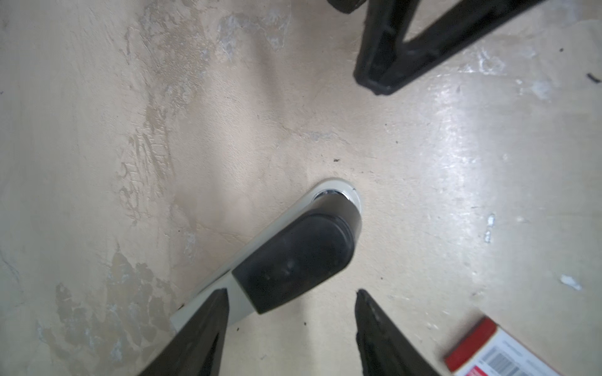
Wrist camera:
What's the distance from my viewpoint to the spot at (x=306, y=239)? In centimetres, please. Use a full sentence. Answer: The depth of the spot at (x=306, y=239) is 8.7 cm.
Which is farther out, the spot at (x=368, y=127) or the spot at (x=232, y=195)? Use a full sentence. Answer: Between the spot at (x=368, y=127) and the spot at (x=232, y=195), the object deeper in the scene is the spot at (x=232, y=195).
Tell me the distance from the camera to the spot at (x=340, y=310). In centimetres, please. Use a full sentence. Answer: The spot at (x=340, y=310) sits 15.3 cm from the camera.
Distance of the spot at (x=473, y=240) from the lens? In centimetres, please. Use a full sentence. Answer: The scene depth at the spot at (x=473, y=240) is 13.3 cm.
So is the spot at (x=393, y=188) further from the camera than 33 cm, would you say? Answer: No
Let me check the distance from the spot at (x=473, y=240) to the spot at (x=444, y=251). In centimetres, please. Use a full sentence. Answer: The actual distance between the spot at (x=473, y=240) and the spot at (x=444, y=251) is close to 1.8 cm.
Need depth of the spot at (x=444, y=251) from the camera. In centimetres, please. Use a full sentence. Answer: From the viewpoint of this photo, the spot at (x=444, y=251) is 13.6 cm away.
